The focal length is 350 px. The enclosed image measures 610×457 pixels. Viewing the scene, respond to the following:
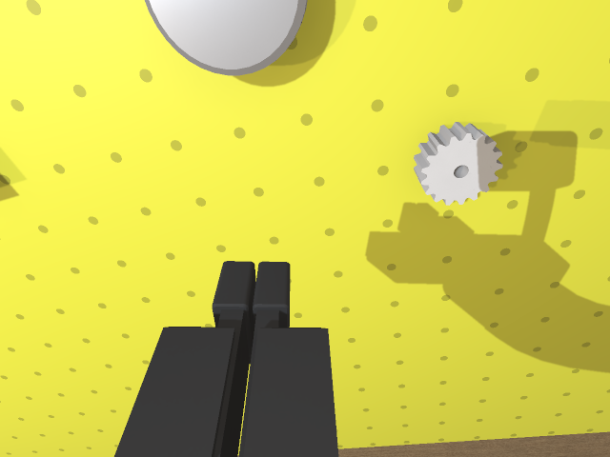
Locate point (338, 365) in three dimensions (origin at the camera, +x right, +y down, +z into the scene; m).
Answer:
(0.040, 0.160, 0.407)

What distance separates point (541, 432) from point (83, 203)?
63.0 centimetres

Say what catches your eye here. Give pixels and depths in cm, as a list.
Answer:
- gear (452,155): 23.1 cm

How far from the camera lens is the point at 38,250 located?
31.9cm

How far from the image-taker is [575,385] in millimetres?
416

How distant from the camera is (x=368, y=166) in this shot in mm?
262

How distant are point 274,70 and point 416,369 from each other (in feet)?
1.18

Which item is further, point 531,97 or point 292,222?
point 292,222

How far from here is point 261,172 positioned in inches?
10.55

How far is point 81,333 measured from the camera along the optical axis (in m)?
0.39

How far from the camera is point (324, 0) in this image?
20.3cm

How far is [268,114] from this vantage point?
24.2 cm

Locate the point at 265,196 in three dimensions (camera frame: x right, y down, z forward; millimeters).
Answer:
(-32, -26, 280)

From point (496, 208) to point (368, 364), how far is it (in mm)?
229

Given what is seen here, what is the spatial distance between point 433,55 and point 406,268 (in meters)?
0.18

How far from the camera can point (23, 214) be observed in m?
0.30

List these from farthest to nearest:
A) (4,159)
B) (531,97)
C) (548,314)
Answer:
1. (548,314)
2. (4,159)
3. (531,97)
